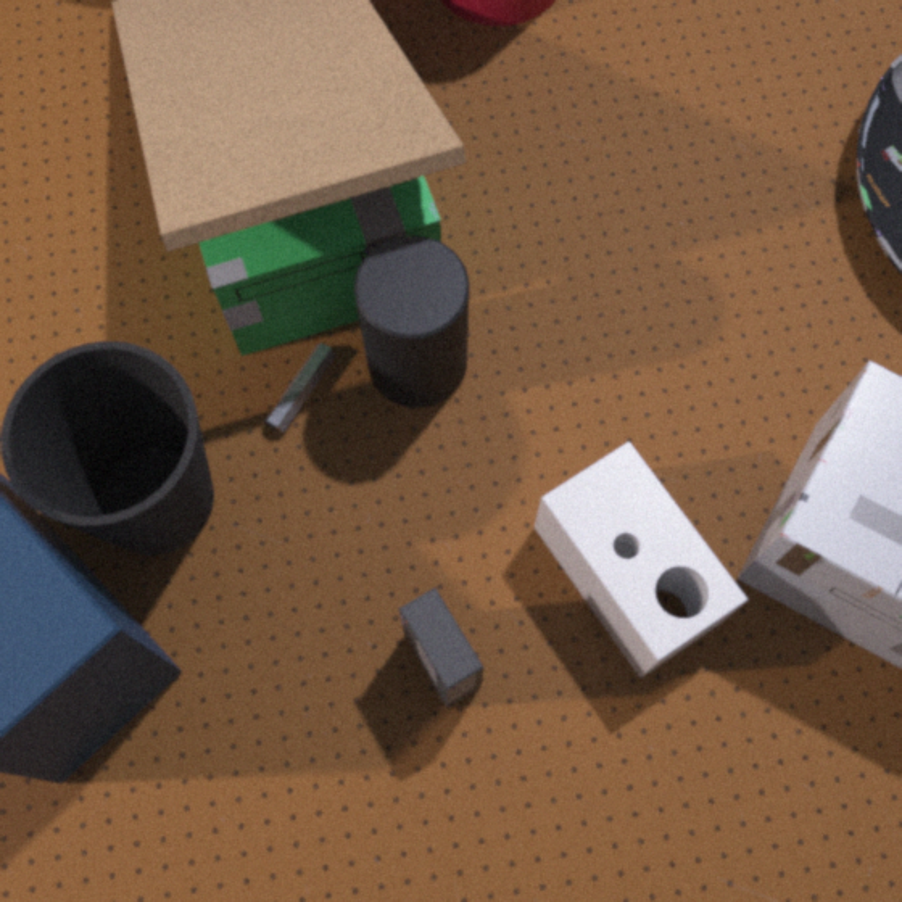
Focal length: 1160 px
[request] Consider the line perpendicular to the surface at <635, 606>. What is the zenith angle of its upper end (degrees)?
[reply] 0
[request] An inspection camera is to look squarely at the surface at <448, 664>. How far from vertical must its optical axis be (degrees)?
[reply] 0
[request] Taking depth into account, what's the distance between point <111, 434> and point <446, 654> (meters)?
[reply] 0.168
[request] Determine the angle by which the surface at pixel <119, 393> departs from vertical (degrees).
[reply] 7
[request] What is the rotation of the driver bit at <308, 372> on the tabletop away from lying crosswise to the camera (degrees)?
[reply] 59
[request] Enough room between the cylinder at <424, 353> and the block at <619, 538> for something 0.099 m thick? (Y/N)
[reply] N.
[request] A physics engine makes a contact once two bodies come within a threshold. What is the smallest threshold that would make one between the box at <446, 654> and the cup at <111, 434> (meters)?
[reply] 0.088
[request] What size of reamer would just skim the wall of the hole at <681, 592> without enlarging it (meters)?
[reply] 0.020
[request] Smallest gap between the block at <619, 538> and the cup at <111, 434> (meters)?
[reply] 0.129
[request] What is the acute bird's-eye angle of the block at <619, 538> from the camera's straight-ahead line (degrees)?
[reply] 33
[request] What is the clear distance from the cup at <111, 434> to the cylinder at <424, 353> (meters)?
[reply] 0.070
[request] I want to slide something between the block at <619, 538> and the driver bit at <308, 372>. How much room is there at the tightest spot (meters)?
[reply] 0.112
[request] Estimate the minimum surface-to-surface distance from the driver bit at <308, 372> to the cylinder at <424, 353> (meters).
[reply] 0.013
